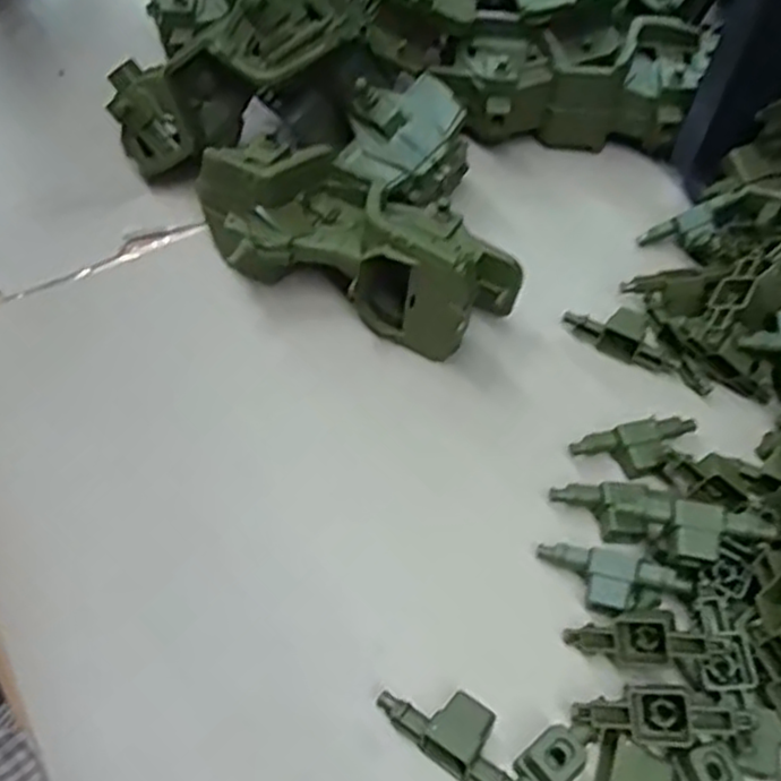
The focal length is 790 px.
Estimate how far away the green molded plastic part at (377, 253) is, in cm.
44.2
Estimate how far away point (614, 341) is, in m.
0.442
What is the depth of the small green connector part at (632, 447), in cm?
40.2
